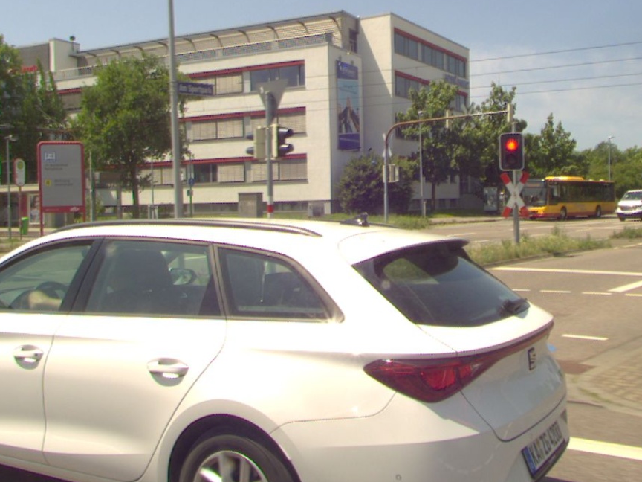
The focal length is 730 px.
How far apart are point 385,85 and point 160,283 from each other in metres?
53.3

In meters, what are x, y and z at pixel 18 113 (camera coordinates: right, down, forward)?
(-23.44, -9.51, 56.62)

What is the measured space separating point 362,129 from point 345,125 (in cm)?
487

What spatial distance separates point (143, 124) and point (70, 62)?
26093 mm

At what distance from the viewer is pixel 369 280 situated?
9.61 feet

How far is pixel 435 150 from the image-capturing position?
5132 cm

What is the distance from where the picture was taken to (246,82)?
53677 millimetres

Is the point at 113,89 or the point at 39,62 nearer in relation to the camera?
the point at 113,89

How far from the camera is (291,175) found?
171 ft

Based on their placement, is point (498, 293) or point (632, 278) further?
point (632, 278)

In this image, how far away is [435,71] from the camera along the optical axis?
62.2 meters

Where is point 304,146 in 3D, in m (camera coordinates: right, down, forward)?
(-1.16, -6.47, 51.43)

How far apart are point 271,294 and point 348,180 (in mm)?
46379

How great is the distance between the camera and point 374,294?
290cm

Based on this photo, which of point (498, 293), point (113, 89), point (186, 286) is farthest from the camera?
point (113, 89)

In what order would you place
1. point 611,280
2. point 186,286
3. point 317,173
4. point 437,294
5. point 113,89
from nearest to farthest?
point 437,294, point 186,286, point 611,280, point 113,89, point 317,173

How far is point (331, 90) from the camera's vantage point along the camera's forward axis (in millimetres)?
50514

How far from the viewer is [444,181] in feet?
212

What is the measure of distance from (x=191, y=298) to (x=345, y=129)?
161 feet

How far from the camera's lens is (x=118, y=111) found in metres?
44.3

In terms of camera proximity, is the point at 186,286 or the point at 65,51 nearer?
the point at 186,286

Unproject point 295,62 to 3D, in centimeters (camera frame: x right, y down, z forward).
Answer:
(-181, -1224, 5144)

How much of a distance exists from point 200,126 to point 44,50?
20.1 m
